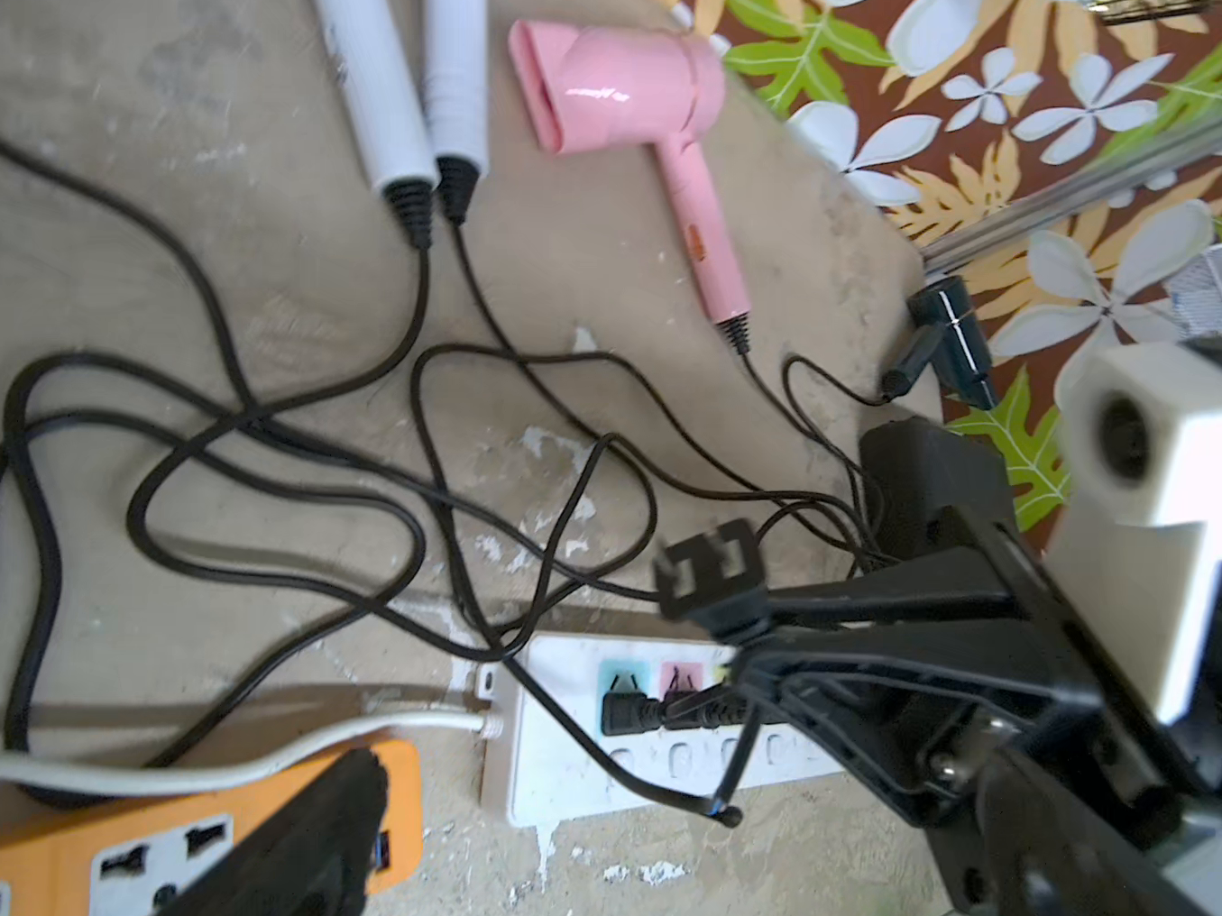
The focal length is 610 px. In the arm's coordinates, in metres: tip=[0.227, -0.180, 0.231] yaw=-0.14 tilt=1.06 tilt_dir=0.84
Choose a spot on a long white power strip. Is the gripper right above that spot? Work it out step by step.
Long white power strip: pixel (542, 782)
Where the gripper would land: (299, 719)
Offset right in the picture ≈ 0.095 m
Offset up in the picture ≈ -0.027 m
Picture right, in the arm's axes = (cos(yaw), sin(yaw)) = (cos(-0.14), sin(-0.14)) = (0.990, -0.140)
Picture up, in the arm's axes = (-sin(yaw), cos(yaw)) = (0.140, 0.990)
Move = offset right * picture right + offset up * picture up = 0.095 * (0.990, -0.140) + (-0.027) * (0.140, 0.990) = (0.090, -0.040) m
Target = tip + move = (0.227, -0.180) + (0.090, -0.040) = (0.317, -0.220) m
Distance to move = sqrt(0.090^2 + (-0.040)^2) = 0.098 m
Lined up (within 0.02 m)? 0.098 >= 0.02, so no
